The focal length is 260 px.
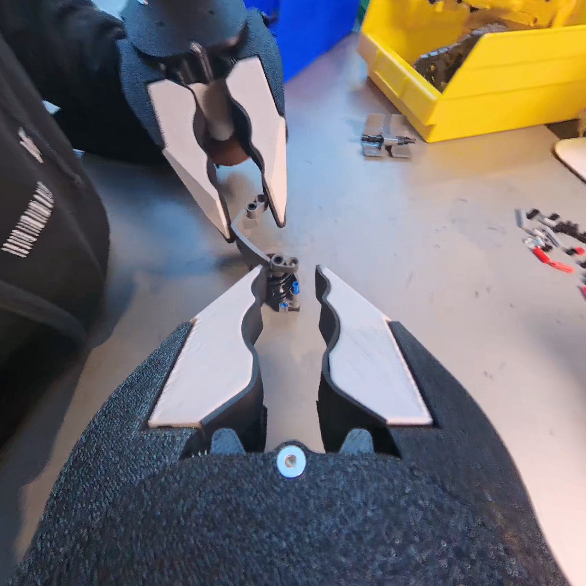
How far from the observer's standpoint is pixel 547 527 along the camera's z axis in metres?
0.14

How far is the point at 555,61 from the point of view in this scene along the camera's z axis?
26.2 centimetres

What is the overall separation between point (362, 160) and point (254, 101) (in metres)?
0.18

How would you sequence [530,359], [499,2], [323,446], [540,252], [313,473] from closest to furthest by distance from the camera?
[313,473] < [323,446] < [530,359] < [540,252] < [499,2]

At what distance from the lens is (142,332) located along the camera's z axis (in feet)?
0.64

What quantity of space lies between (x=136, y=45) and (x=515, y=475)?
0.25 metres

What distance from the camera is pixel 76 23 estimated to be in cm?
24.1

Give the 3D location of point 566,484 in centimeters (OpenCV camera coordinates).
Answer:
(16.2, 11.4, 15.2)

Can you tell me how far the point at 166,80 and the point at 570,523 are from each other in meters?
0.35

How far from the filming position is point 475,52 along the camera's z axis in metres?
0.23

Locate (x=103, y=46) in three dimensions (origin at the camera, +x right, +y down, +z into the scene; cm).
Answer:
(-17.8, -23.2, 24.5)

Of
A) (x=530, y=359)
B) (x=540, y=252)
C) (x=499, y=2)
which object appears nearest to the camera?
(x=530, y=359)

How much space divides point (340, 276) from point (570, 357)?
0.18m

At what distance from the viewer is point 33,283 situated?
154mm

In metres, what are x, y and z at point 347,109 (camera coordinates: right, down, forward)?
(0.076, -0.252, 0.356)

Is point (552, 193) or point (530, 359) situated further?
point (552, 193)

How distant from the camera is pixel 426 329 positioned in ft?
0.65

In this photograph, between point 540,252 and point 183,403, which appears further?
point 540,252

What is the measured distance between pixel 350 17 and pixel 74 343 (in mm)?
636

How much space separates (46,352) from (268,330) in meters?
0.15

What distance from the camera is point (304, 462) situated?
0.05 m

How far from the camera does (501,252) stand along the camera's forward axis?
0.24 metres

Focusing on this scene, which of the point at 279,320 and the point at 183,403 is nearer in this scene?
the point at 183,403
